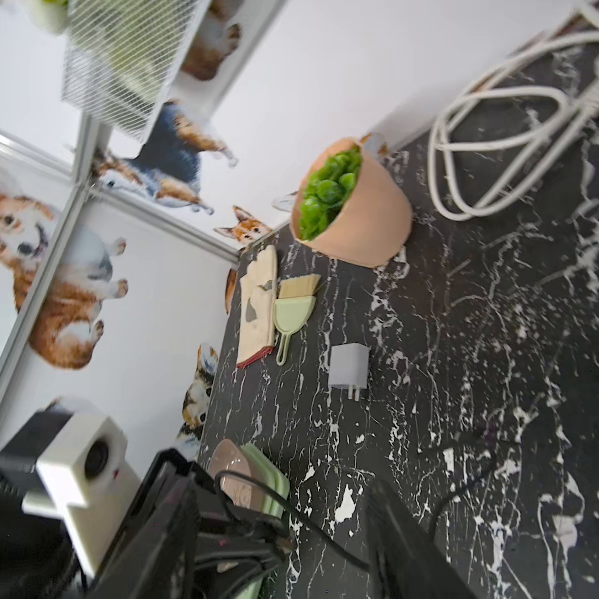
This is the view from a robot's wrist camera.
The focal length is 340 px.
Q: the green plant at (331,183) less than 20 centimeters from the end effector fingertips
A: no
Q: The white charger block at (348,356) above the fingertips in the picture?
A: yes
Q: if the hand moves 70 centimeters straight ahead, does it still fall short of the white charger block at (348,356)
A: no
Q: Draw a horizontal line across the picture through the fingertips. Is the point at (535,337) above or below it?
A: above
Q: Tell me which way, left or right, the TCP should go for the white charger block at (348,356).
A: right
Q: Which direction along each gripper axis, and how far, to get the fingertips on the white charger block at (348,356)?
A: 8.3 centimeters to the right / 16.7 centimeters down / 30.4 centimeters forward
